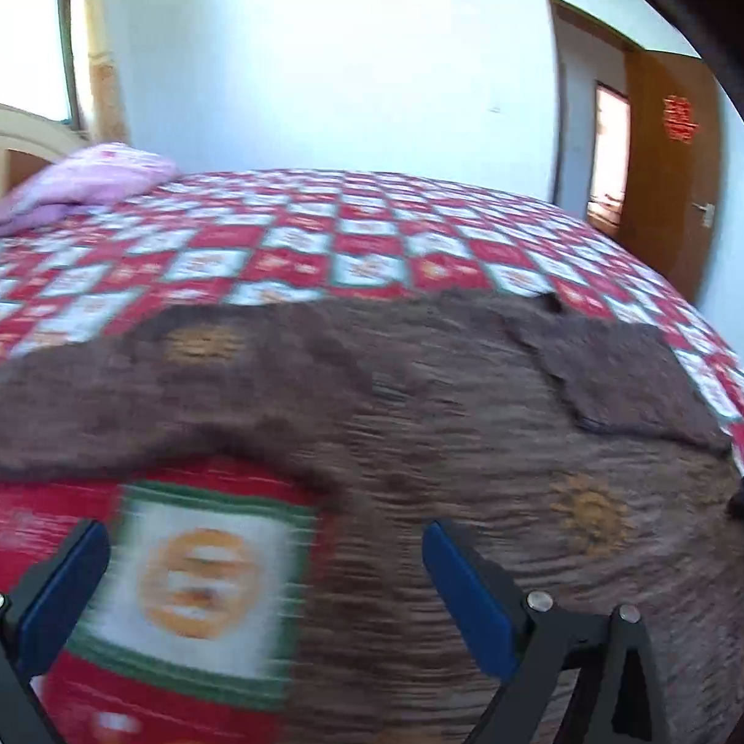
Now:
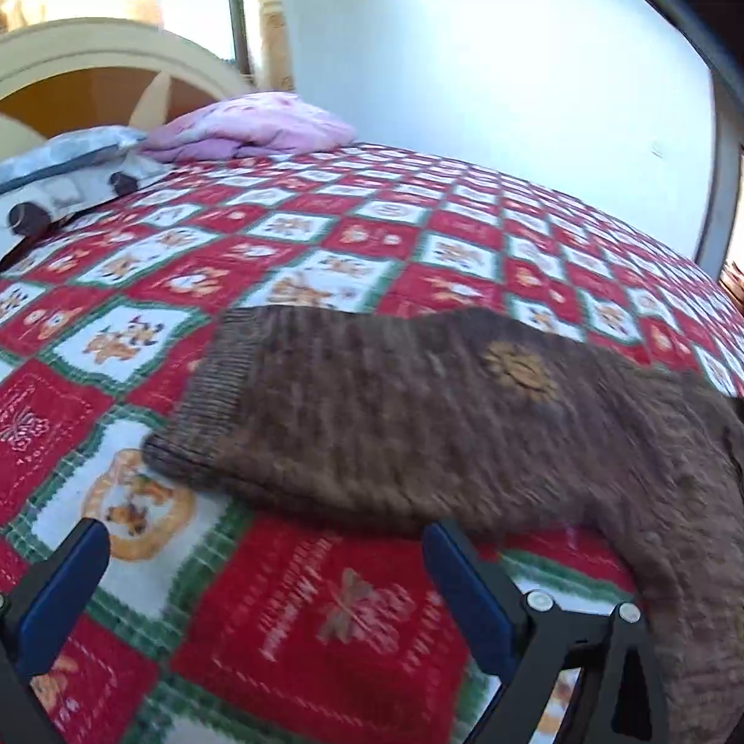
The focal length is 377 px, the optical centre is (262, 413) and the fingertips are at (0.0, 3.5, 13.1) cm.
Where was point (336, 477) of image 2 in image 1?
[22, 455]
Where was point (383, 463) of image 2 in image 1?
[50, 439]
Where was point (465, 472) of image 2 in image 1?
[106, 433]
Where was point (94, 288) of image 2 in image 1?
out of view
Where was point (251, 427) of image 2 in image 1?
out of view
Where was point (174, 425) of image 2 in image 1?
out of view
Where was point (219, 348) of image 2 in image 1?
out of view
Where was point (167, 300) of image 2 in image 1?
out of view
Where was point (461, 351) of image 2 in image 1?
[144, 345]
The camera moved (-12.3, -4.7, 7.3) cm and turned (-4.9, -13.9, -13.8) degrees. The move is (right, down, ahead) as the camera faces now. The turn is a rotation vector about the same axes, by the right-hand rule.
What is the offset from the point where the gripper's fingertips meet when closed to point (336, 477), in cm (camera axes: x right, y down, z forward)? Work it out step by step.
Same point in image 1: (22, 455)
Lens distortion: too large to triangulate
Depth: about 14.5 cm
Right of the camera = (x - centre x) * depth / focal length = (336 - 262) * 14.5 / 377 = 2.8 cm
Down from the camera = (y - centre y) * depth / focal length = (477 - 413) * 14.5 / 377 = 2.5 cm
Offset = (right, down, depth) - fingertips = (2.8, 2.5, 14.5) - (0.0, 3.5, 13.1) = (2.8, -1.0, 1.4) cm
Between the fingers? no
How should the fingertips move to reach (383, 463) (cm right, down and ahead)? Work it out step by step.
Same point in image 1: (50, 439)
Lens distortion: too large to triangulate
Depth: about 14.9 cm
Right of the camera: about 5.0 cm
Down from the camera: about 2.1 cm
Offset = (right, down, depth) - fingertips = (5.0, 2.1, 14.9) - (0.0, 3.5, 13.1) = (5.0, -1.4, 1.8) cm
Between the fingers? no
